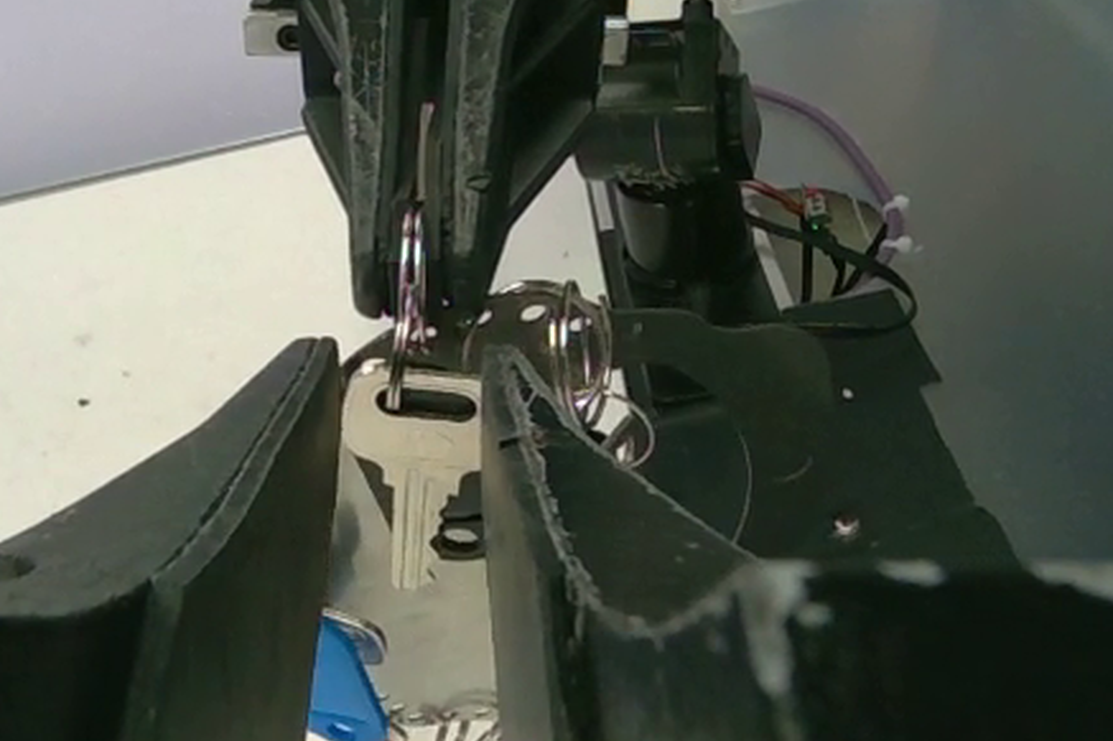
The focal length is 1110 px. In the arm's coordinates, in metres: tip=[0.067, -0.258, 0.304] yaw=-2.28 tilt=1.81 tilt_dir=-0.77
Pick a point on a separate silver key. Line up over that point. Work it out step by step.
Separate silver key: at (416, 439)
Spot straight below the gripper: (441, 460)
Error right in the image ≈ -0.003 m
Error up in the image ≈ 0.004 m
Image right, in the arm's axes = (cos(yaw), sin(yaw)) = (cos(-2.28), sin(-2.28)) = (-0.651, -0.759)
Image up, in the arm's axes = (-sin(yaw), cos(yaw)) = (0.759, -0.651)
Move = error right × image right + error up × image up = -0.003 × (-0.651, -0.759) + 0.004 × (0.759, -0.651) = (0.005, 0.000) m
New position = tip + move = (0.067, -0.258) + (0.005, 0.000) = (0.072, -0.258) m
Distance to move = √(0.005² + 0.000²) = 0.005 m
Lined up already (within 0.02 m)? 0.005 < 0.02, so yes
